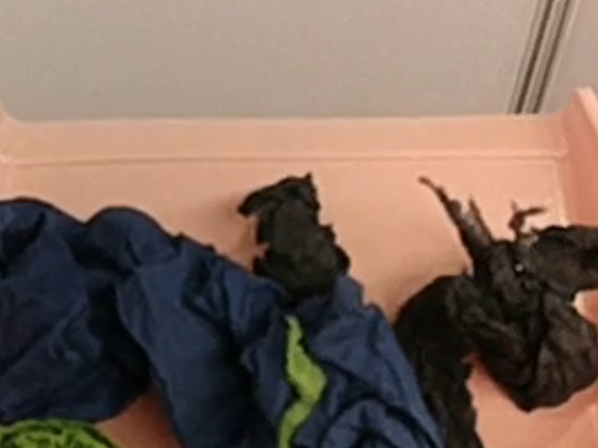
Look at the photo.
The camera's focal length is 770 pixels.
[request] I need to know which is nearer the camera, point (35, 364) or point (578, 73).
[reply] Point (35, 364)
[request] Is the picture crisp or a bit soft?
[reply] A bit soft and blurry.
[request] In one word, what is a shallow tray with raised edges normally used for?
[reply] Holding
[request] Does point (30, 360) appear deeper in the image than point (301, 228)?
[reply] Nope
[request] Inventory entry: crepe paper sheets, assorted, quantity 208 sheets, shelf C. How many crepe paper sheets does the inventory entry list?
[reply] The entry lists 208 sheets.
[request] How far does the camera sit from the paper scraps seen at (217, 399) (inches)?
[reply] 4.7 inches
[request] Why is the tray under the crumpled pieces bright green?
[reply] It isn't; it's pink.
